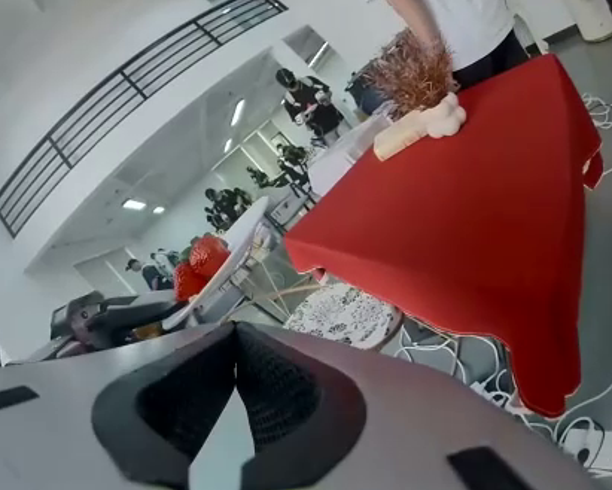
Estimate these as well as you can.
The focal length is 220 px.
Operator: How far away does the point at (81, 180) sit from the point where this was shot (feet)? Roughly is fine. Format: JSON
Robot: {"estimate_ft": 6}
Operator: Tell me by how much the point at (216, 145) is farther from the camera than the point at (428, 204). Report lengths in feet. Roughly is fine. Format: JSON
Robot: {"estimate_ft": 13}
Operator: Compute the norm of the vector from the point at (51, 353) to the point at (81, 180). Report lengths in feet. Roughly is fine. Format: JSON
Robot: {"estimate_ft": 11}
